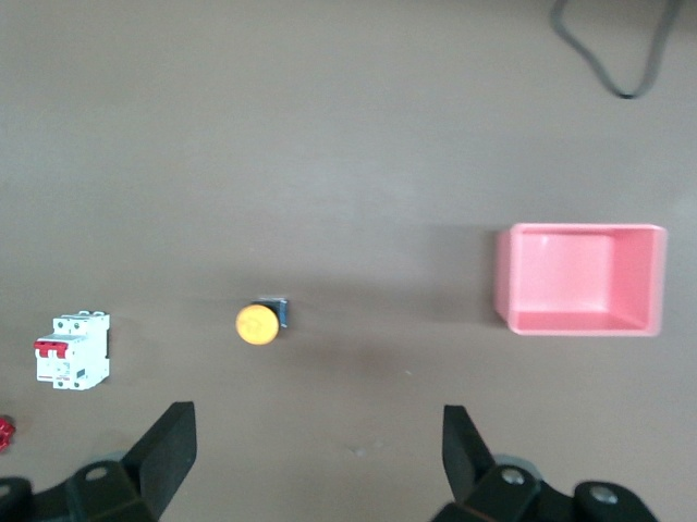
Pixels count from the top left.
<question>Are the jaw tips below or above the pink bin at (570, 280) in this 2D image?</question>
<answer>Below</answer>
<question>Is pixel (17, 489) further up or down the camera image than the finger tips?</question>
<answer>Down</answer>
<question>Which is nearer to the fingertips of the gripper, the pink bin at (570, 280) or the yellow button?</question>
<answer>The yellow button</answer>
